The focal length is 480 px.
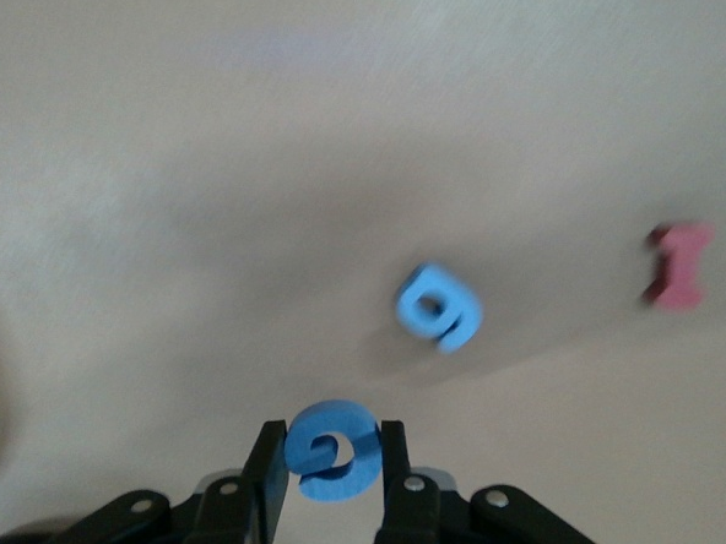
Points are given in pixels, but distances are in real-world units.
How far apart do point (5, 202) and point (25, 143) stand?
0.026m

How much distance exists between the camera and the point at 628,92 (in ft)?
0.529

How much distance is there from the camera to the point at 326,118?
0.170 m

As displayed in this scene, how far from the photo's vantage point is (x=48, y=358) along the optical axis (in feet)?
0.684

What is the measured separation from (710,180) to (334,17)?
5.72 inches

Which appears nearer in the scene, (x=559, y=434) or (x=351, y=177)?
(x=351, y=177)

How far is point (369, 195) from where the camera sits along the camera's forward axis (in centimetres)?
17.8

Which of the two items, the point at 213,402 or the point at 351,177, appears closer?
the point at 351,177

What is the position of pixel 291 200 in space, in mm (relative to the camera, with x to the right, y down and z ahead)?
(-27, -27, 180)

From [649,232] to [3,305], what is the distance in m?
0.264

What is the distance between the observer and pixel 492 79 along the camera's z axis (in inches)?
6.40

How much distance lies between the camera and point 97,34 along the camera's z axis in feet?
0.541

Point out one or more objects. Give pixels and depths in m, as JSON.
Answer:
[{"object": "red letter", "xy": [681, 265], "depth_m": 0.172}, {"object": "round blue letter", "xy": [332, 452], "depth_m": 0.145}]

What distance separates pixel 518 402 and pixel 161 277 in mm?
158

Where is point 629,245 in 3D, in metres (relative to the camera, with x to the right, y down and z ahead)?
(0.101, -0.010, 0.178)

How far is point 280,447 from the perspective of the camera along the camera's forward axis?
14.3cm

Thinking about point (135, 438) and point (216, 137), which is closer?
point (216, 137)

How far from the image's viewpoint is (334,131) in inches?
6.73
